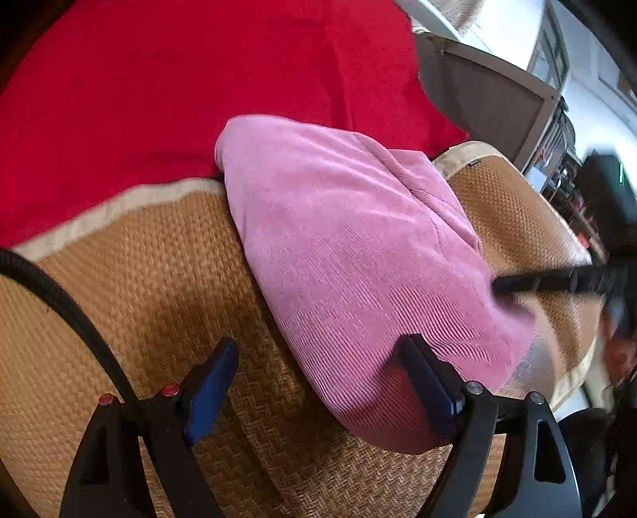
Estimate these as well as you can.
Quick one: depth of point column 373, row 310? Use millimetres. 124 mm
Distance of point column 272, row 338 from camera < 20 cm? Yep
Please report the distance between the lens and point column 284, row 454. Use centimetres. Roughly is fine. 10 cm
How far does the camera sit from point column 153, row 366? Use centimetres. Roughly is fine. 12 cm
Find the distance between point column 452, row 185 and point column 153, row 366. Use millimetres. 526 mm
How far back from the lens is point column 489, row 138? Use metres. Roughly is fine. 0.52 m
